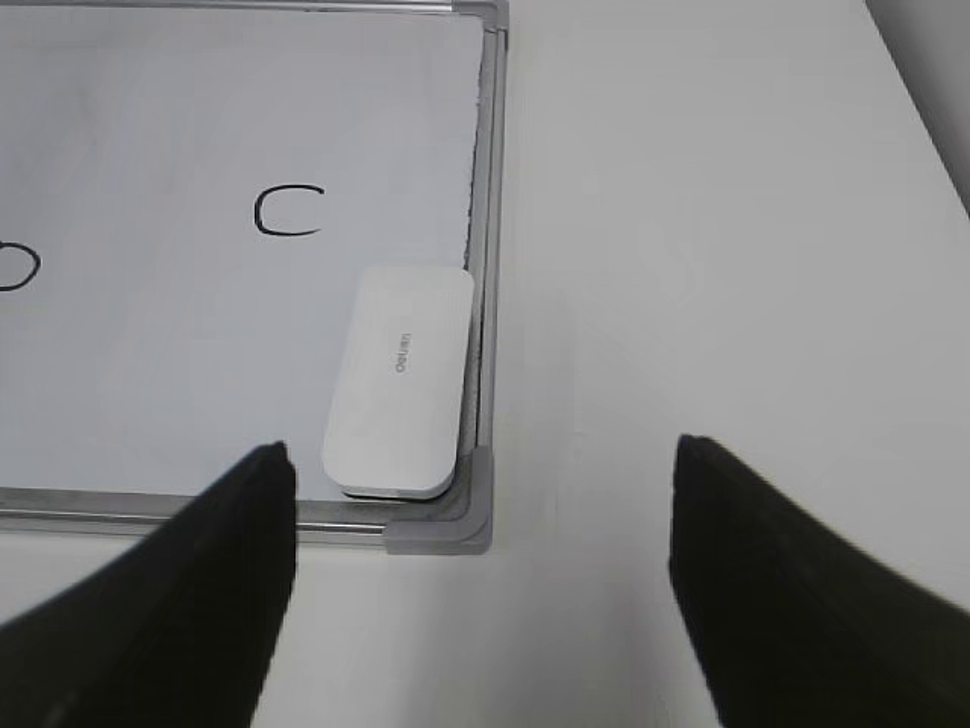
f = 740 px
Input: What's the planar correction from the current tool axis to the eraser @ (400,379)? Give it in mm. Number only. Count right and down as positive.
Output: (-34, 91)
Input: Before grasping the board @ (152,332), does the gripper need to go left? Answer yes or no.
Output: yes
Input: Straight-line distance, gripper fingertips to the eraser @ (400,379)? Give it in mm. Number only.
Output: 235
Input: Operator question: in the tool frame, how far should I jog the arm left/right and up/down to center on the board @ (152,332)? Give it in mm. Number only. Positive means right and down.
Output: (-172, 92)
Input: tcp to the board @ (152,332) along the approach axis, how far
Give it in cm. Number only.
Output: 27.3
